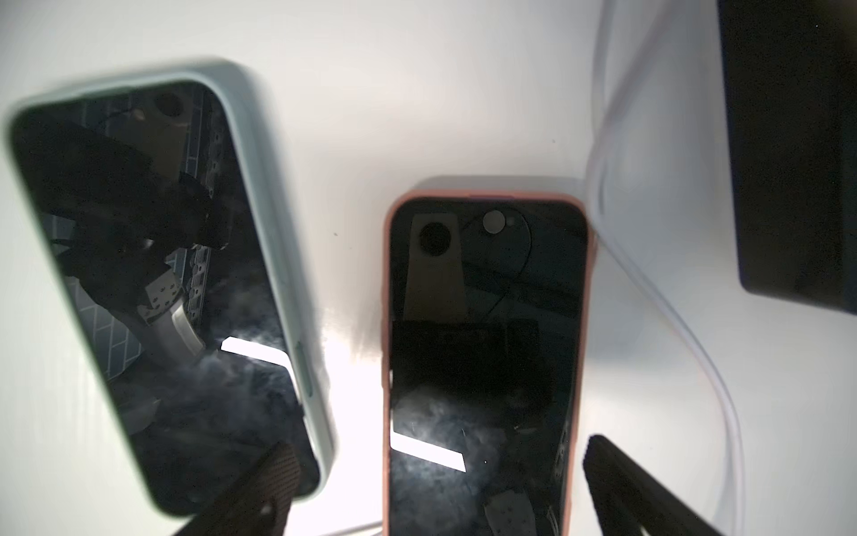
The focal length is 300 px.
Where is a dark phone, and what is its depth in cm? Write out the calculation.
Pixel: (489, 263)
Opposite edges: (385, 365), (579, 366)
Size in the image = sqrt((579 - 385)^2 + (366 - 365)^2) = 194 px
Real size ≈ 7.5 cm
Distance from the camera = focal length * real size / size in the image = 300 * 7.5 / 194 = 11.6 cm
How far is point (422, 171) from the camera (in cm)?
11.2
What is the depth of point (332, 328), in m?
0.12
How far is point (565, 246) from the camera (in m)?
0.11
